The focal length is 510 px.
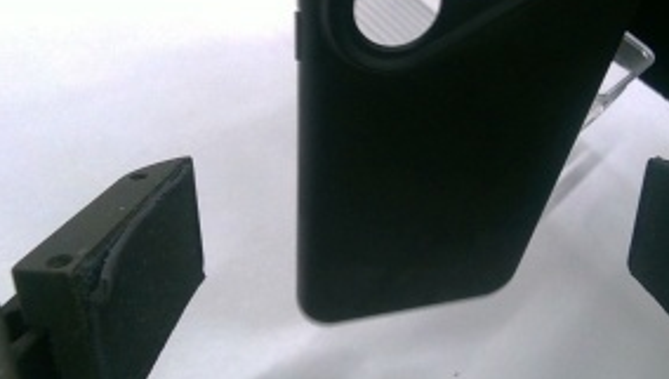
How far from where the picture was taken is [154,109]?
24.9 cm

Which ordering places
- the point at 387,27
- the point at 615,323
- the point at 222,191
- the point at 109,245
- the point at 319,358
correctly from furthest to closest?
the point at 387,27, the point at 615,323, the point at 222,191, the point at 319,358, the point at 109,245

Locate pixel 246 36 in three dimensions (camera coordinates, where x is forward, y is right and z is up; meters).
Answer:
(0.304, -0.052, 0.091)

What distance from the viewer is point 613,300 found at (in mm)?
266

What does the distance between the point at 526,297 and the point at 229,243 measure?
0.15 m

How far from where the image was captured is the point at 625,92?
414 millimetres

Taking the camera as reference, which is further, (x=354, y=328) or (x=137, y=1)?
(x=137, y=1)

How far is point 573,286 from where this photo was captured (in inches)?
10.37

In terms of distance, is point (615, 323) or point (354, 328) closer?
point (354, 328)

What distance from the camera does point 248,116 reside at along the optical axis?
266mm

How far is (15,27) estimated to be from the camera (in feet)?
0.83

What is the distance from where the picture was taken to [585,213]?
0.30m

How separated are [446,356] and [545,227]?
11.1cm

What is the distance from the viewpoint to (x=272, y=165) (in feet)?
0.82

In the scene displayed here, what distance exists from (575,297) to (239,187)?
0.590 feet

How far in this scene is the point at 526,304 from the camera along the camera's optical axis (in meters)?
0.25

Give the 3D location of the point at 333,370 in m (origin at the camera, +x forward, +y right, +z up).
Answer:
(0.198, 0.000, -0.069)

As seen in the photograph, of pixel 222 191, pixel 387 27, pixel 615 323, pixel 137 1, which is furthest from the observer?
pixel 387 27

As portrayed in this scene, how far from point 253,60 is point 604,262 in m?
0.23

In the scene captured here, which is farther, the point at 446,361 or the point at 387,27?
the point at 387,27

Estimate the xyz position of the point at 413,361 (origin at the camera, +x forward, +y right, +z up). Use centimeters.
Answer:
(21.0, 3.3, -7.1)

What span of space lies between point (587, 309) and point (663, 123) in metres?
0.23

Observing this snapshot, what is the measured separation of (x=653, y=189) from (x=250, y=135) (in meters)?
0.20
